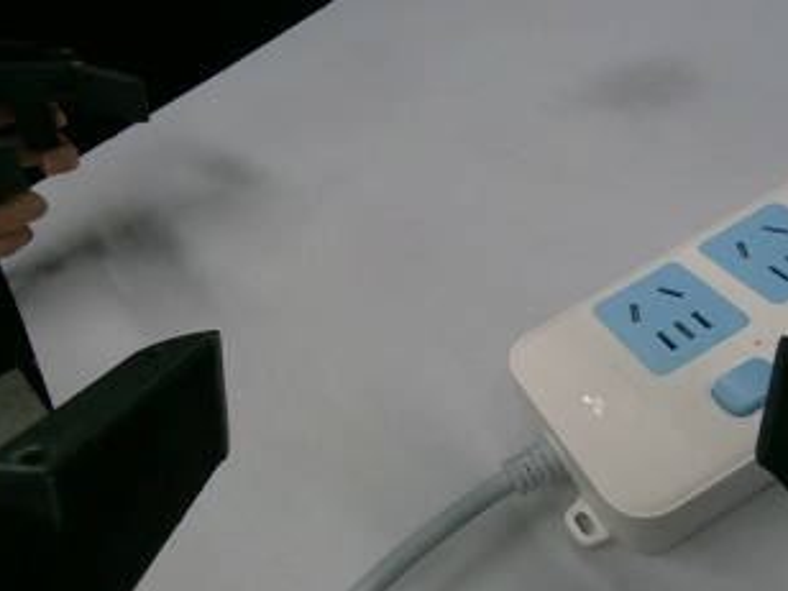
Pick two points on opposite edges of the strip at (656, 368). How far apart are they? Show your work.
Physical span: about 7.3 cm
Edges: (609, 288), (736, 502)
Span in pixels = sqrt((736 - 609)^2 + (502 - 288)^2) = 249 px
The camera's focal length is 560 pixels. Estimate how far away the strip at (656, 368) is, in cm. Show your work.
Depth = focal length * physical span / span in pixels = 560 * 7.3 / 249 = 16.4 cm
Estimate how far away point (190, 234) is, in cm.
36.0
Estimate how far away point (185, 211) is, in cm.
38.4
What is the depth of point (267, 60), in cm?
53.5
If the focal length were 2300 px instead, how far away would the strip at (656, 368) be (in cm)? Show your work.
Depth = focal length * physical span / span in pixels = 2300 * 7.3 / 249 = 67.4 cm
